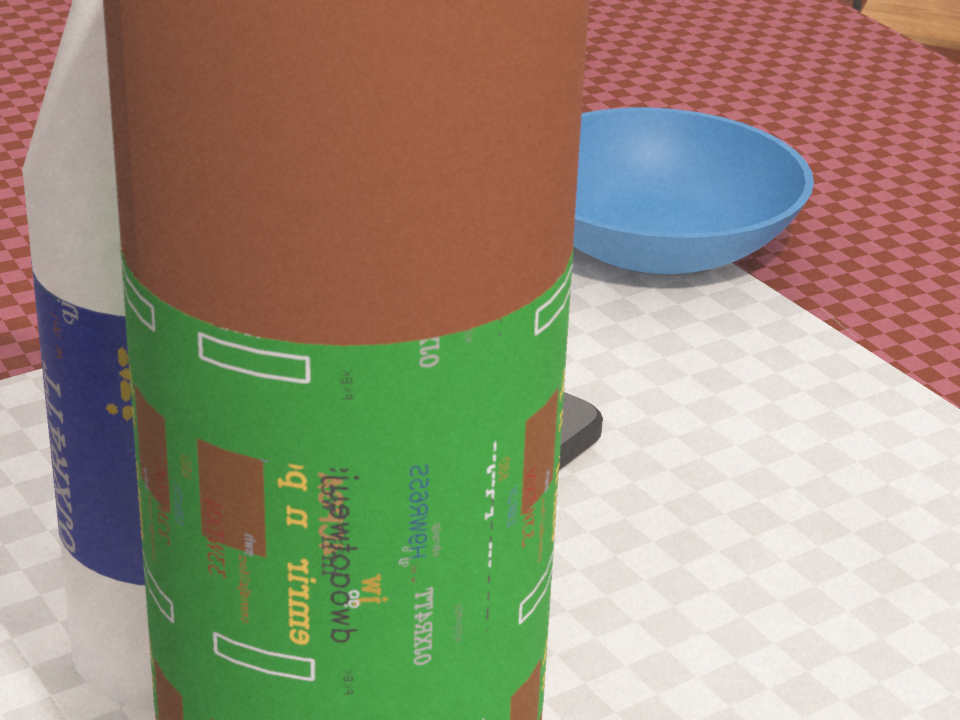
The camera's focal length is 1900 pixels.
Question: Depth to point (x=706, y=550), please.
A. 54.6 cm
B. 376.2 cm
C. 103.9 cm
D. 197.7 cm
Answer: A

Question: Guess how far point (x=346, y=98) is from the lens.
A. 31.1 cm
B. 16.0 cm
Answer: A

Question: Give an estimate of the distance between point (x=591, y=59) and point (x=778, y=322).
A. 45.3 cm
B. 24.1 cm
Answer: B

Question: Please give distance of point (x=118, y=625) from the bowl at (x=681, y=189).
A. 33.9 cm
B. 21.8 cm
C. 14.1 cm
Answer: A

Question: Next, the distance between point (x=37, y=413) and point (x=346, y=98).
A. 4.8 cm
B. 16.8 cm
C. 9.0 cm
D. 31.4 cm
Answer: D

